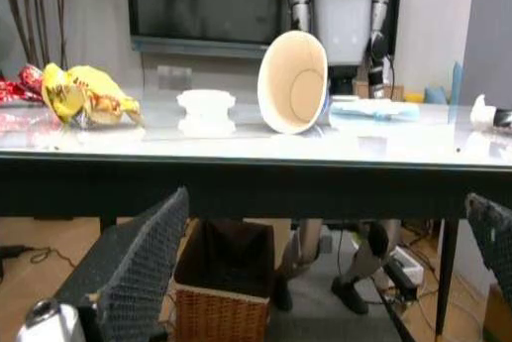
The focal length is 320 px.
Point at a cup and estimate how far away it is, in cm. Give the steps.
Position in the image: (293, 80)
Edge pixels: (257, 81), (327, 81)
Apparent size = 327 - 257 = 70 px
Physical size ≈ 8.4 cm
Depth = focal length · physical size / apparent size = 320 · 8.4 / 70 = 38.4 cm
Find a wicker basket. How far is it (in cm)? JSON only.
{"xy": [221, 302], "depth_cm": 102.1}
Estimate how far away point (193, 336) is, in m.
1.051
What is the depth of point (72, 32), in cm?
233.5
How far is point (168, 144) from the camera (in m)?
0.299
